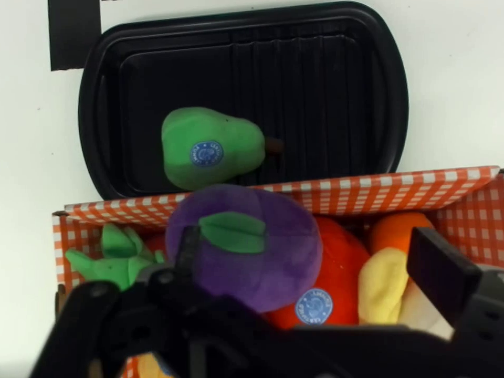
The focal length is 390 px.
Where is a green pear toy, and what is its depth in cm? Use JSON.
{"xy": [232, 147], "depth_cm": 27.6}
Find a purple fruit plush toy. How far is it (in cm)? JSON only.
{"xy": [254, 267], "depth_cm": 16.9}
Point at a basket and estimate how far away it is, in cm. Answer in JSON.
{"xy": [443, 188], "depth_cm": 21.2}
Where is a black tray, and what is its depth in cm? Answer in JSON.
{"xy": [312, 99], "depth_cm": 31.8}
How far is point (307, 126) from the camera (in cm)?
31.8
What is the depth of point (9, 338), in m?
0.36
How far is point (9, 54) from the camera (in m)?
0.35
